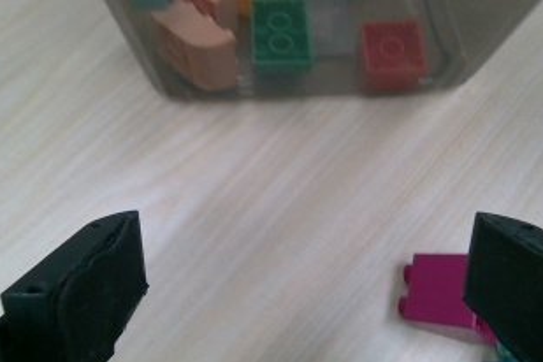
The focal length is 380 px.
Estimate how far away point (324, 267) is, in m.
0.190
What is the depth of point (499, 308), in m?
0.082
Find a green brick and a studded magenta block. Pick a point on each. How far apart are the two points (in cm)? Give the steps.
Green brick: pixel (282, 46), depth ≈ 18.5 cm
Studded magenta block: pixel (433, 303), depth ≈ 16.4 cm
Offset in the image plane ≈ 13.6 cm
Depth offset = 18.5 - 16.4 = 2.1 cm
Distance = √(offset in the image plane² + depth offset²) = √(13.6² + 2.1²) = 13.8 cm
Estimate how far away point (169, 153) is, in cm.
21.4
